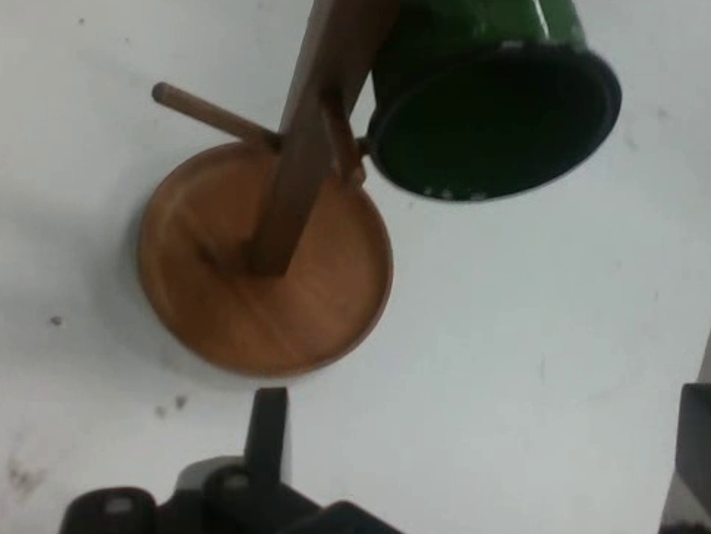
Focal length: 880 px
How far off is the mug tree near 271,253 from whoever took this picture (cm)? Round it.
49

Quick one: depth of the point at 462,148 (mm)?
356

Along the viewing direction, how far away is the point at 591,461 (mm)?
528

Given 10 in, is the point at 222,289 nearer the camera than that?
No.

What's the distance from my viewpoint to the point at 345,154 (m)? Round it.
0.31

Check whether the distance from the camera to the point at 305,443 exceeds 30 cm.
Yes.

